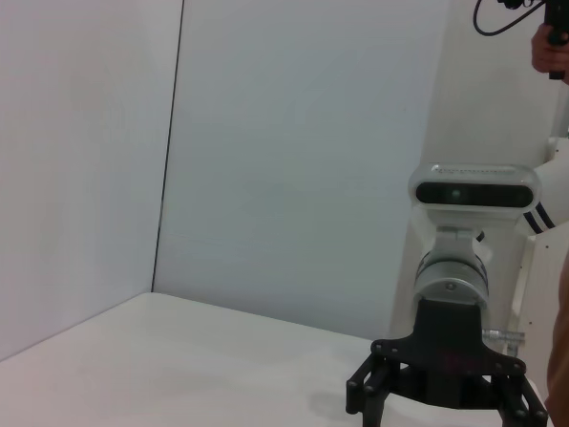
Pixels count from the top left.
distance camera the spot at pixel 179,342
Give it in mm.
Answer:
Around 742mm.
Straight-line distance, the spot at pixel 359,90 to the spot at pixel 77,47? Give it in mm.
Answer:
Around 391mm.
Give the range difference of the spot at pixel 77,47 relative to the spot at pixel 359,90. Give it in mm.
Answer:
Around -208mm.
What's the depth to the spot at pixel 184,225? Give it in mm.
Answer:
Around 910mm.
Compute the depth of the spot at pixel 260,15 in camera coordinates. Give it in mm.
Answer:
Around 850mm.
